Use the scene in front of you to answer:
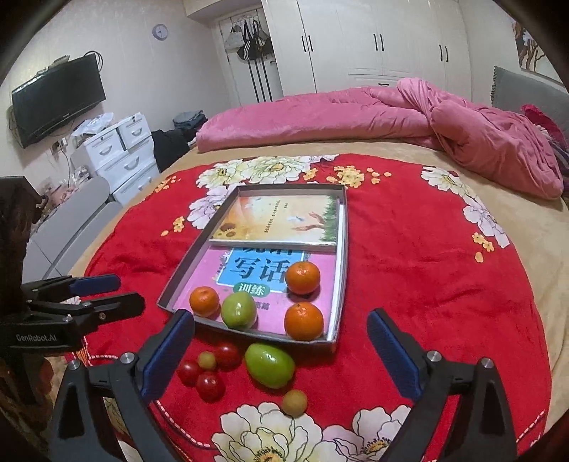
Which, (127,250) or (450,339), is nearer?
(450,339)

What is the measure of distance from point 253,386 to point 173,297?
16.6 cm

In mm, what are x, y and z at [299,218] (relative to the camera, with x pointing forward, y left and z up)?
(366, -29, 52)

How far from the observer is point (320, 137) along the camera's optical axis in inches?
26.18

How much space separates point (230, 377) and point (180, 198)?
45.0 cm

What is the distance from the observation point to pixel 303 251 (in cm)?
31.8

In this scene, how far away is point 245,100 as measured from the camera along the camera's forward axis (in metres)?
2.845

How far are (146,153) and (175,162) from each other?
77.5 cm

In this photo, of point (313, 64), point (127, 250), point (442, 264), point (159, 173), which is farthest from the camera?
point (313, 64)

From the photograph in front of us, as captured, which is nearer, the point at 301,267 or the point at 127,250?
the point at 301,267

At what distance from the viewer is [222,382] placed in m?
0.198

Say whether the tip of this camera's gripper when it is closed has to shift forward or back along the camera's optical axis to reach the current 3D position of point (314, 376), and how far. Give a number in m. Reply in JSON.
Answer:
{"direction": "forward", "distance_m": 0.063}

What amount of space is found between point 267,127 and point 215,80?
8.985 feet

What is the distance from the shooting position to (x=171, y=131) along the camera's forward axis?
145.8 cm

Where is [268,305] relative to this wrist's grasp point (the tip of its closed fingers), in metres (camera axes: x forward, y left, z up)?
(0.133, 0.018, -0.032)

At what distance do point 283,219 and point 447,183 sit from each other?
0.375 meters

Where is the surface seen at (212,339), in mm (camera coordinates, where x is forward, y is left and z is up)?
(238, 83, -109)

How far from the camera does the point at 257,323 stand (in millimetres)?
244

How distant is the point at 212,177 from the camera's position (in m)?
0.542

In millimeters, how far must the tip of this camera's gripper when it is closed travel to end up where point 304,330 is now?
83

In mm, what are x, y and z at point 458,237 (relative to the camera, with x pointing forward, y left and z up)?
(263, -280, 19)

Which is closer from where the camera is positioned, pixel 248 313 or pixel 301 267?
pixel 248 313

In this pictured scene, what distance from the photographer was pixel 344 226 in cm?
31.4

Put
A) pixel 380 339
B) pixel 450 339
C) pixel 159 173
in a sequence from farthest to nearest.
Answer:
pixel 159 173
pixel 450 339
pixel 380 339

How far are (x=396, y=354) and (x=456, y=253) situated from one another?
0.272 m

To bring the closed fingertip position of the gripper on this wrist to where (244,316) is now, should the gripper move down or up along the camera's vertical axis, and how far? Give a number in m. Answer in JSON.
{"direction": "down", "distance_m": 0.034}

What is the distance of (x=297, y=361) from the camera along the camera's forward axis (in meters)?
0.210
